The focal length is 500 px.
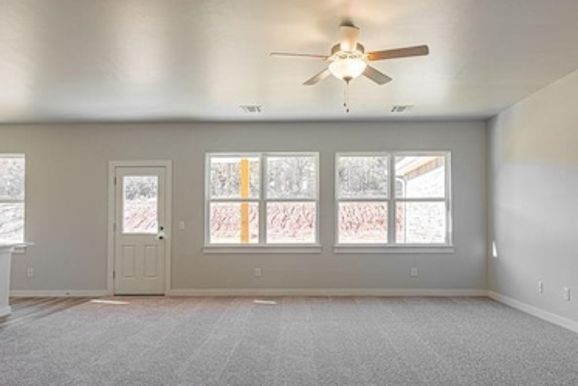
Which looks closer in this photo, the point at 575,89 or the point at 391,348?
the point at 391,348

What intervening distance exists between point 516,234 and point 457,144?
1.90 metres

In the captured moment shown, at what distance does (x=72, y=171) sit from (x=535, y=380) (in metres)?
7.42

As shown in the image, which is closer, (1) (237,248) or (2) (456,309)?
(2) (456,309)

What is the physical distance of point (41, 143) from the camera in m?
8.48

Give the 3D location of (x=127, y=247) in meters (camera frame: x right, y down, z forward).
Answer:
(-2.47, 0.88, 8.18)

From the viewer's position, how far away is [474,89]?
592 cm

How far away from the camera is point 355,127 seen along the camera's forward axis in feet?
26.0

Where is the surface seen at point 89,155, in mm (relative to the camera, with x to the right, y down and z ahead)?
(-3038, -529, 8366)

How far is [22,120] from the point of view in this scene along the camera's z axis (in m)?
8.27

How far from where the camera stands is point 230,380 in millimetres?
3369

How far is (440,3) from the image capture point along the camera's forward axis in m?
3.73

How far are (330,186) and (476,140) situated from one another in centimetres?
240

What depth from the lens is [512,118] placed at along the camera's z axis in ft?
21.7

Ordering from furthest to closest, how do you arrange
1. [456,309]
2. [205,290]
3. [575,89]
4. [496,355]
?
[205,290] > [456,309] > [575,89] > [496,355]

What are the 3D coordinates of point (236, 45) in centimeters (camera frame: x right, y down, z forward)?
(-44, -131, 478)

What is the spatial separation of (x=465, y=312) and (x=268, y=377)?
11.2ft

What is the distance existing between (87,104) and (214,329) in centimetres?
372

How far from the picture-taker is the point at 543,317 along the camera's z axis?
5.38 metres

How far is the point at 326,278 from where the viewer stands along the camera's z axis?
25.4 ft

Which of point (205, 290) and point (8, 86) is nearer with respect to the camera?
point (8, 86)

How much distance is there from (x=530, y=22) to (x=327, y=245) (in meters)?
4.61

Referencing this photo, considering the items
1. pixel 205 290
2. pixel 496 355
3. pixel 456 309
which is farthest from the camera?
pixel 205 290
